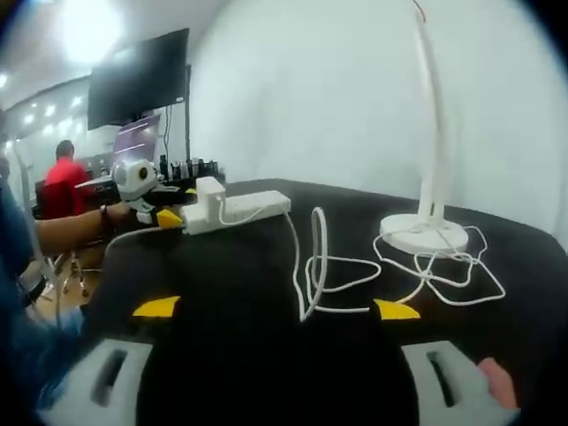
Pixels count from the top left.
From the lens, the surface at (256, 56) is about 36.8 inches away.
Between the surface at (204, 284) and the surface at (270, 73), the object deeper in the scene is the surface at (270, 73).
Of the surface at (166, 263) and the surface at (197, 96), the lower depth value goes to the surface at (166, 263).
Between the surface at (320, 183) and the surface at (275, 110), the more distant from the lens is the surface at (275, 110).
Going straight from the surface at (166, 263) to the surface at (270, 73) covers 41.2 inches.
